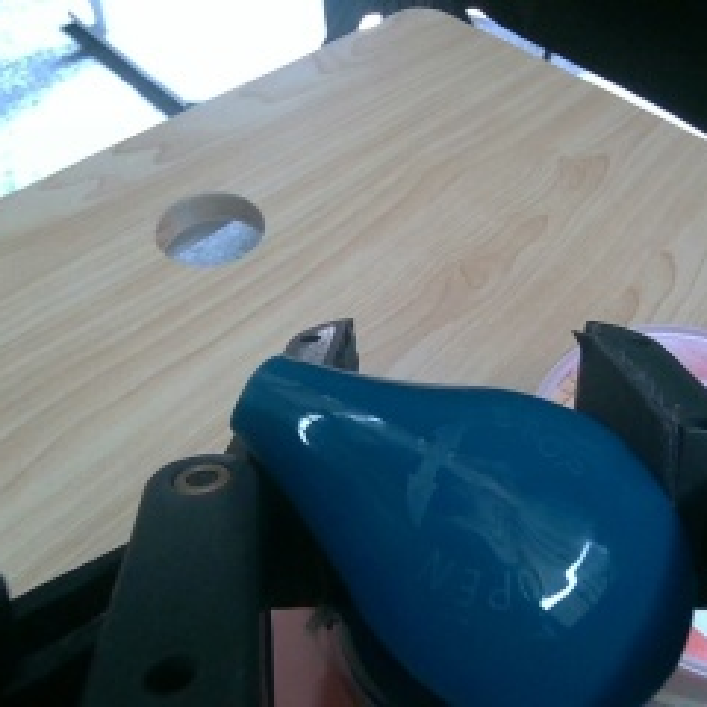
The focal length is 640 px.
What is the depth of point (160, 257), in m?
0.286
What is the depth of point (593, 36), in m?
1.186
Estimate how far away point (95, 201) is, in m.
0.305
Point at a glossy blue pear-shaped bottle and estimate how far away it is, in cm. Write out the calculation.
Location: (490, 516)
Edges: (304, 521), (692, 578)
Size in pixels = sqrt((692 - 304)**2 + (578 - 521)**2) = 392 px
Physical size ~ 4.6 cm
Depth = focal length * physical size / size in pixels = 640 * 4.6 / 392 = 7.5 cm
